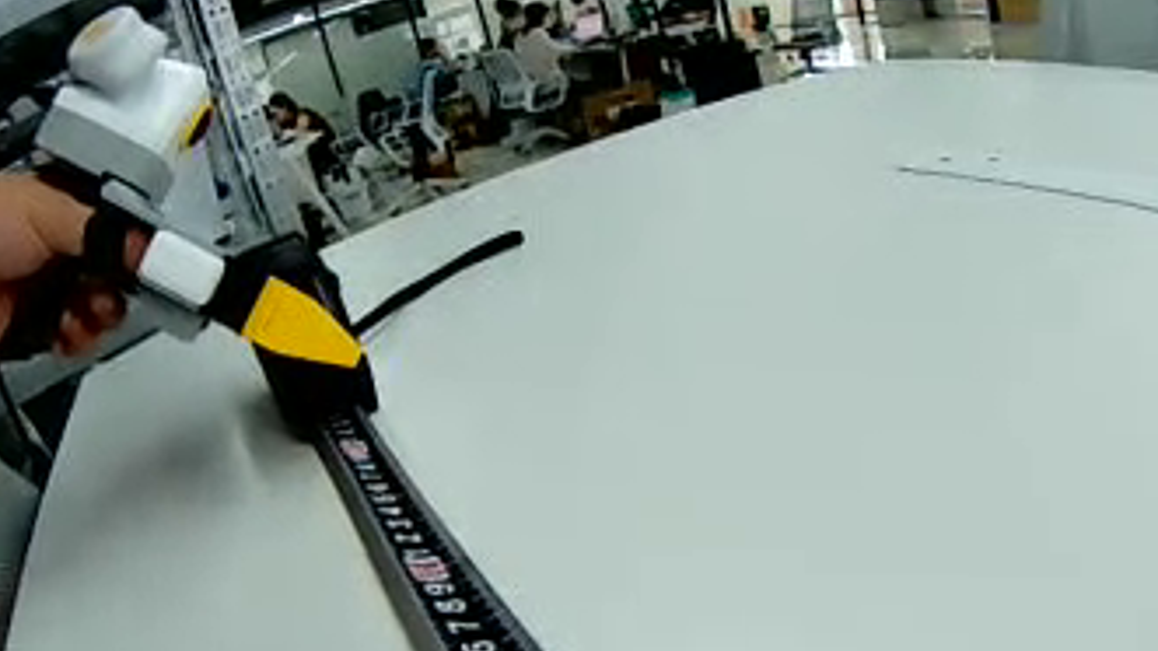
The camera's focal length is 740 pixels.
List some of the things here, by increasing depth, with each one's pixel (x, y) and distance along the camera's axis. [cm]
1. office chair: [519, 96]; 512.1 cm
2. office chair: [383, 120]; 529.4 cm

